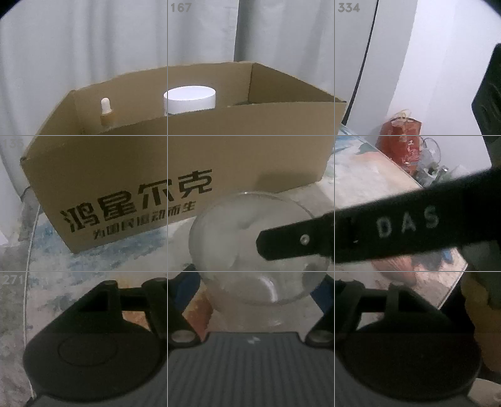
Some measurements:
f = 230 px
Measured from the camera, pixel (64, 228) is 15.8 cm away.
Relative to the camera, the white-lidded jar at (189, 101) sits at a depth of 18.5 cm.
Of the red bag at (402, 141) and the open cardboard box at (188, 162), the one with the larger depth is the red bag.
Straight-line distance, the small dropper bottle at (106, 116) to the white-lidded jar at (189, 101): 13.2 cm.
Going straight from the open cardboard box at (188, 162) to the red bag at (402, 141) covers 141.0 cm.
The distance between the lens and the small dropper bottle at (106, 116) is 22.7 cm.
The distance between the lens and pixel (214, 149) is 19.2 cm.
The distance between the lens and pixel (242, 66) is 35.5 cm.
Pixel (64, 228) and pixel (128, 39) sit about 96.9 cm from each other.
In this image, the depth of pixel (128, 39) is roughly 67.2 cm.
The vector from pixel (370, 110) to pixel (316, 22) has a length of 65.4 cm.
